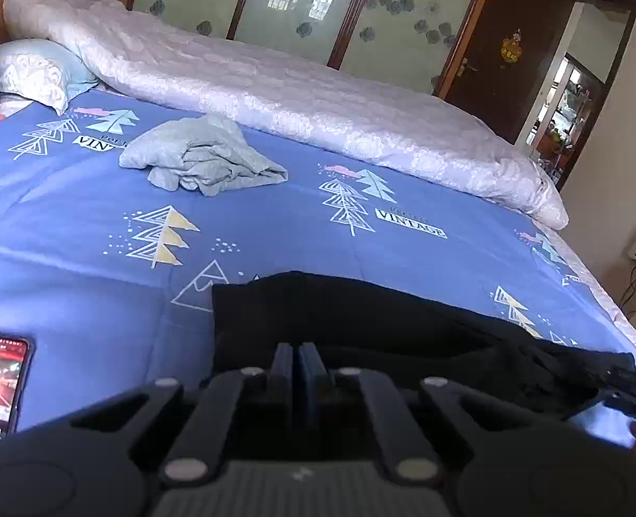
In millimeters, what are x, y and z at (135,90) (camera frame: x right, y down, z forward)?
(-473, -442, 879)

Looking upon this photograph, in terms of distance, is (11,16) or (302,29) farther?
(302,29)

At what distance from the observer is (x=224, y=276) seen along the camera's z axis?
0.479m

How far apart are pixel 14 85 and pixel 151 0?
5.584 ft

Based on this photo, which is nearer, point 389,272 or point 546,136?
point 389,272

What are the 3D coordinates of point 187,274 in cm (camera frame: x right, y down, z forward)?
(-15.7, 1.9, 45.6)

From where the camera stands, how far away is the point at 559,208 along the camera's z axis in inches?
47.92

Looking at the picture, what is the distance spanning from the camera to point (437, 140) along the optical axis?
3.876ft

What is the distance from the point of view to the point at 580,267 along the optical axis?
104.0 cm

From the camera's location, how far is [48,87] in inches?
26.72

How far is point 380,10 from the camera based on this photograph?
2061 mm

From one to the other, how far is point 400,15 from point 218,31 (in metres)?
1.141

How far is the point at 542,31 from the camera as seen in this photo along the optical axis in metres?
2.343

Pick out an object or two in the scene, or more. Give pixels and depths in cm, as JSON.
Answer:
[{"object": "blue tree-print bedsheet", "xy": [81, 226], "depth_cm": 44.7}]

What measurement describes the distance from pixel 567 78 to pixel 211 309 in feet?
12.334

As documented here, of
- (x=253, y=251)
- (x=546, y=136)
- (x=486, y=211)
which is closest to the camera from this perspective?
(x=253, y=251)

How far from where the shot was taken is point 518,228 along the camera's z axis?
1076 mm

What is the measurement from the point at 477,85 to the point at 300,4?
1382 millimetres
